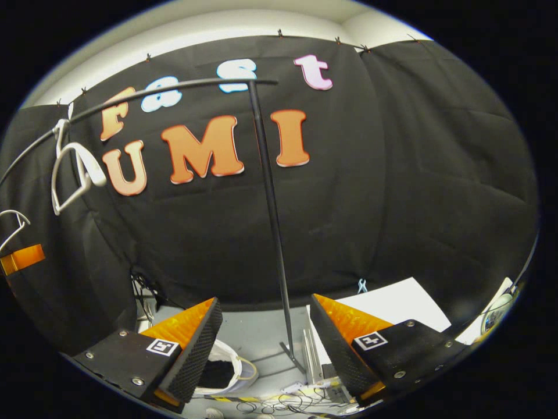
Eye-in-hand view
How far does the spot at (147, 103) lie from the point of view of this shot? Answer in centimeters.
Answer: 65.2cm
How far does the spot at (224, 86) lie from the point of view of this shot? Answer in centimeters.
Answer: 71.3cm
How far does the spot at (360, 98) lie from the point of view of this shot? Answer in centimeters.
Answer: 81.9cm
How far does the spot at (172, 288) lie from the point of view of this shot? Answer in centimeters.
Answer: 108.8cm
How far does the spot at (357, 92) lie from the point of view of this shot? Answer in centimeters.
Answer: 80.4cm
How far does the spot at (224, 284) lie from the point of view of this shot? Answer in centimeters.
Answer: 110.5cm
